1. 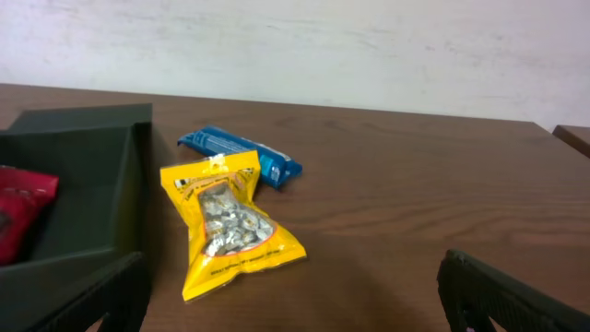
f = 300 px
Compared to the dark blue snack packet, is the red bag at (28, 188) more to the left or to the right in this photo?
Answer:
left
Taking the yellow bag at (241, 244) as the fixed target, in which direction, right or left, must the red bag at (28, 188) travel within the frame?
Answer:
right
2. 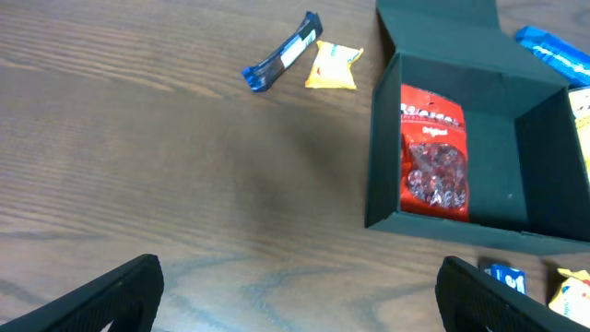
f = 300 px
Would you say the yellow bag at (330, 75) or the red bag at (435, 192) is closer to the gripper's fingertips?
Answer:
red bag
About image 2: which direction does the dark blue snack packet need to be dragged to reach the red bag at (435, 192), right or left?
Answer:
right
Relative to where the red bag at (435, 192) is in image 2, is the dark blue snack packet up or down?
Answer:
up
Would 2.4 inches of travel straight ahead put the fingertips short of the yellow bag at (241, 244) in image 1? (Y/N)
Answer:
Y
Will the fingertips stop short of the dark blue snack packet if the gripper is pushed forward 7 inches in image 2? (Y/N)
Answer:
Y
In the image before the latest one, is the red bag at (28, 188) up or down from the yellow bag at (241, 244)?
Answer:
up
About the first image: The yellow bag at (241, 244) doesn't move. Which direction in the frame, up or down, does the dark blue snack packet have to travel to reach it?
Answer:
down
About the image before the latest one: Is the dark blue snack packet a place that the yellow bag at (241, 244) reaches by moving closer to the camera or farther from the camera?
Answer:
farther
